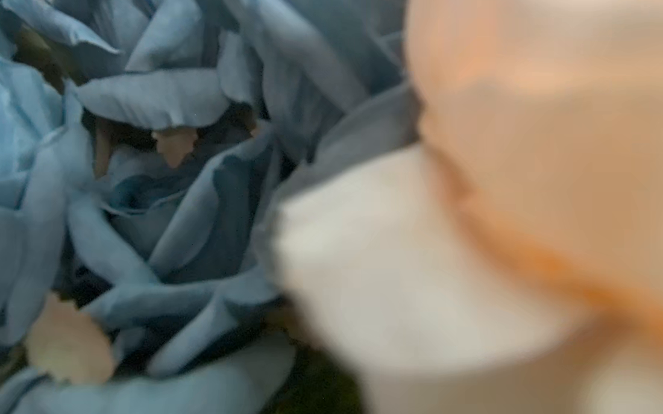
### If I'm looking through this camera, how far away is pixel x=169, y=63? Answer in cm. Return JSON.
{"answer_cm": 7.7}

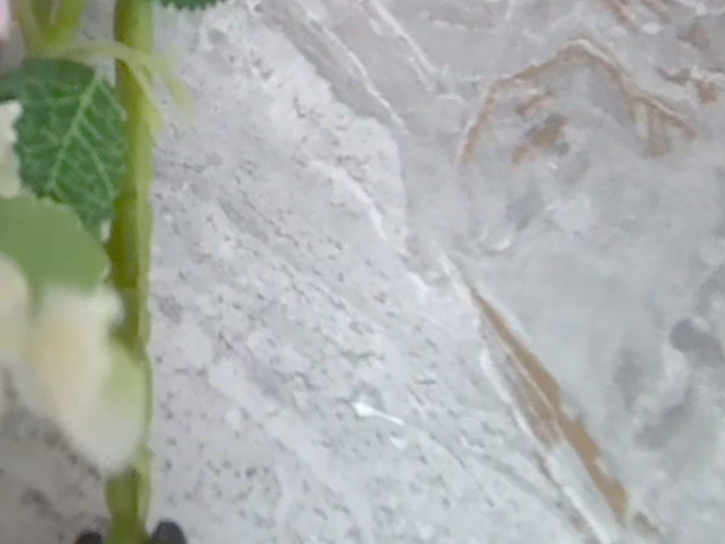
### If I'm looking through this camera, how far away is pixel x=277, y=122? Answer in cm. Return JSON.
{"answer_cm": 12.6}

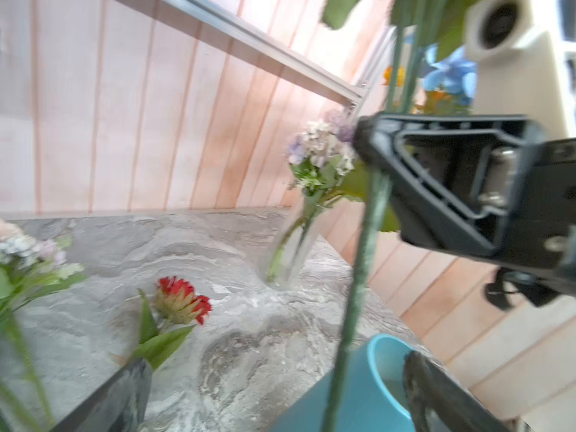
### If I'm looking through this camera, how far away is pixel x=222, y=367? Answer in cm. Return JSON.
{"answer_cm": 36.6}

